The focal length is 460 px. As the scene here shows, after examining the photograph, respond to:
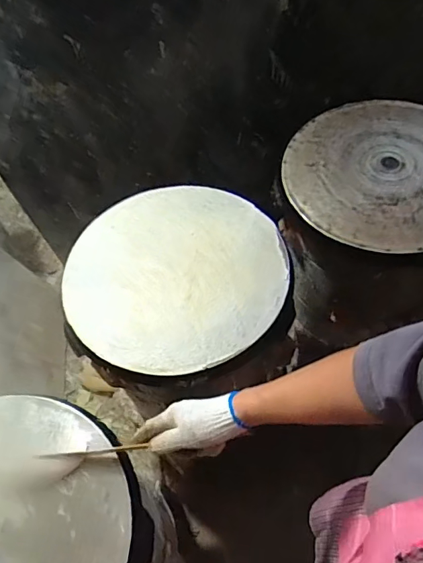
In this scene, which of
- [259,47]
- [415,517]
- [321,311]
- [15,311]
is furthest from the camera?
[15,311]

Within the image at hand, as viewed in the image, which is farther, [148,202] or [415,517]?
[148,202]

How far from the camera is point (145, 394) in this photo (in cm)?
85.8

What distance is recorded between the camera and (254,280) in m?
0.760

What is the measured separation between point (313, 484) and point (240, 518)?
0.791ft

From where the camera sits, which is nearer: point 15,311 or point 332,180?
point 332,180

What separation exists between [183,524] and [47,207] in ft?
3.466

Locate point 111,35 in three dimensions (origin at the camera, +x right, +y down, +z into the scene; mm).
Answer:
(-220, -541, 1067)

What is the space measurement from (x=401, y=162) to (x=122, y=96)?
2.373 feet

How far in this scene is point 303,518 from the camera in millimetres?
1313

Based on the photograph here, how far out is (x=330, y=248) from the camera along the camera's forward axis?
821 mm

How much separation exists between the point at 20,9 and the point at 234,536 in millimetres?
1424

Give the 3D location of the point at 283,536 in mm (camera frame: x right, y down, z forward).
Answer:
(215, 759, 1299)

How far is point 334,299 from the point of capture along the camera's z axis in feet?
3.141

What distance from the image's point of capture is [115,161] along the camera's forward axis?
137.9 centimetres

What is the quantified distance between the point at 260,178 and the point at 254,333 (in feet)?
3.219

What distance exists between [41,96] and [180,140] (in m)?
0.400

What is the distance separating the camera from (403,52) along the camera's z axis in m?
1.477

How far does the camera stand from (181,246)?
0.828 metres

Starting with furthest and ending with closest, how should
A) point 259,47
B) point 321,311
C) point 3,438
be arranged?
point 259,47, point 321,311, point 3,438

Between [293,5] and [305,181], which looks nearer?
[305,181]

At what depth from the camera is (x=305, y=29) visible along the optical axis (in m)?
1.209

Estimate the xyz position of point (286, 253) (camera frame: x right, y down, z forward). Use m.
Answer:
(0.130, -0.047, 0.798)
